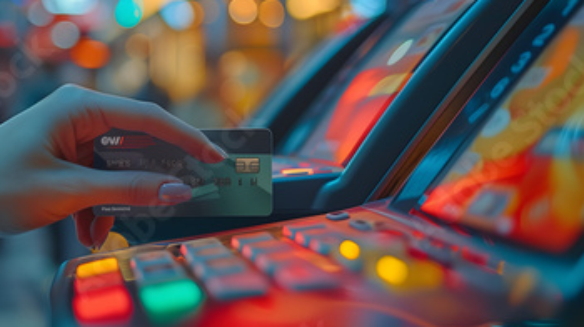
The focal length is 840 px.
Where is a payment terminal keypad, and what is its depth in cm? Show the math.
Location: (274, 269)
Edge pixels: (74, 286), (488, 256)
Apparent span = sqrt((488 - 74)^2 + (286 - 256)^2) = 415 px
Actual span ≈ 16.1 cm
Distance from the camera = focal length * actual span / apparent span = 840 * 16.1 / 415 = 32.6 cm
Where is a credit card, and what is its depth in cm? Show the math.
Location: (204, 179)
Edge pixels: (94, 164), (271, 179)
Apparent span = sqrt((271 - 94)^2 + (179 - 164)^2) = 178 px
Actual span ≈ 8.6 cm
Distance from the camera = focal length * actual span / apparent span = 840 * 8.6 / 178 = 40.6 cm
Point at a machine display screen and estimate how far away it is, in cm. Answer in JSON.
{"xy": [381, 75], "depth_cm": 51.6}
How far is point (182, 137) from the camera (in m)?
0.395
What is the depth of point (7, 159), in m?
0.400
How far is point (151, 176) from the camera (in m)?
0.396
